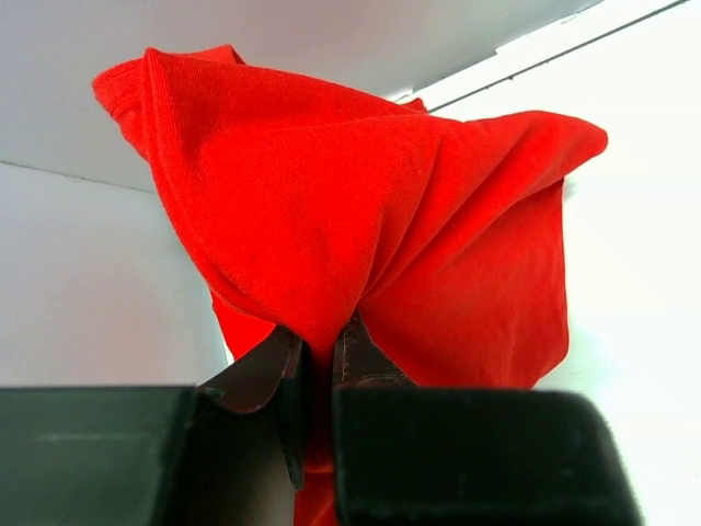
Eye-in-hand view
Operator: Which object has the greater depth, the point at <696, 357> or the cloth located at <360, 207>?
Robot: the point at <696, 357>
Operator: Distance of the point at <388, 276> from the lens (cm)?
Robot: 14.7 centimetres
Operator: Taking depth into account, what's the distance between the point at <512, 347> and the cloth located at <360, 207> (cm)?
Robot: 14.4 centimetres
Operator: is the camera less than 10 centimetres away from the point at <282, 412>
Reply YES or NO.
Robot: YES
